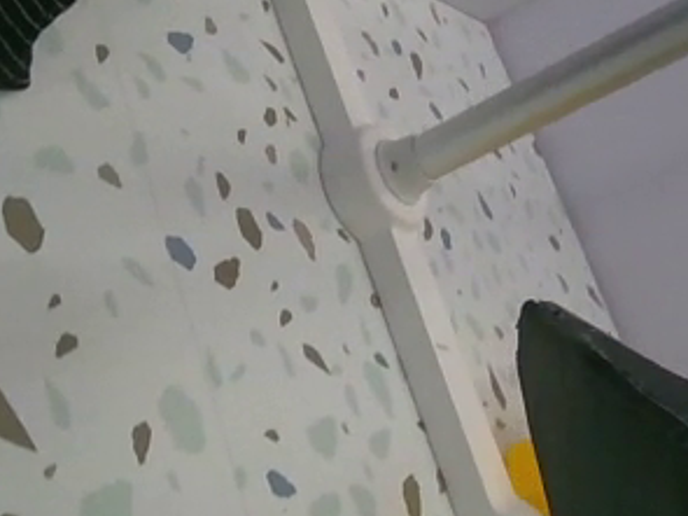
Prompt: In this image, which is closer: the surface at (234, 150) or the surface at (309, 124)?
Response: the surface at (234, 150)

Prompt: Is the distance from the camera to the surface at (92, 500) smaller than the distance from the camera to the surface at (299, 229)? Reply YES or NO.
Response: YES

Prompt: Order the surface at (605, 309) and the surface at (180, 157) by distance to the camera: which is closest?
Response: the surface at (180, 157)

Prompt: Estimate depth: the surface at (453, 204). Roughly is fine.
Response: Looks like 585 mm.

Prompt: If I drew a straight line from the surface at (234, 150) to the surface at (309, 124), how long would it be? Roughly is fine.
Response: Straight line: 75 mm.

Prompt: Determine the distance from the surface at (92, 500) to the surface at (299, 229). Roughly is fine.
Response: Looks like 180 mm.

